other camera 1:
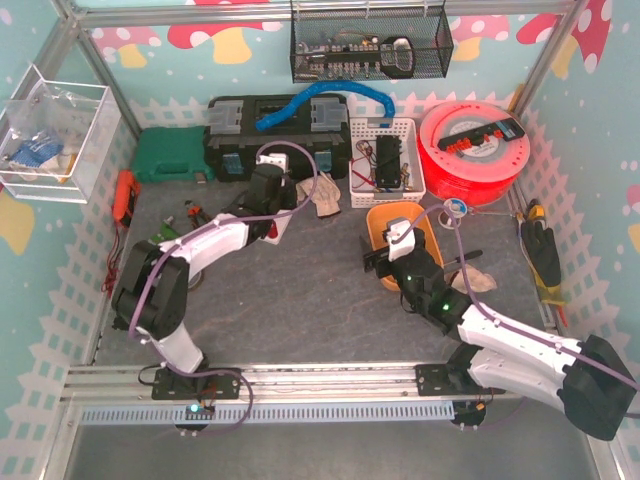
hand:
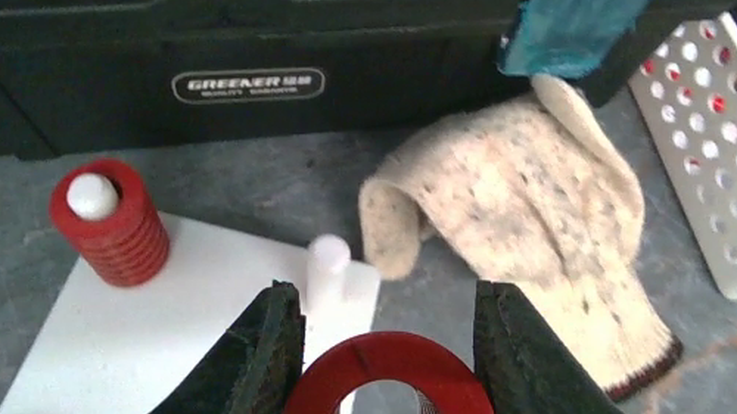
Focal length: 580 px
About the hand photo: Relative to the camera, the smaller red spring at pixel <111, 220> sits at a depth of 7.5 inches.
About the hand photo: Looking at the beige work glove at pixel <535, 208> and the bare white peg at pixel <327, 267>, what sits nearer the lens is the bare white peg.
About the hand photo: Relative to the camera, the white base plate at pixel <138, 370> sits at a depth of 8.4 inches.
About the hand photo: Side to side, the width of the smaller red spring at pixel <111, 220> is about 1.2 inches.
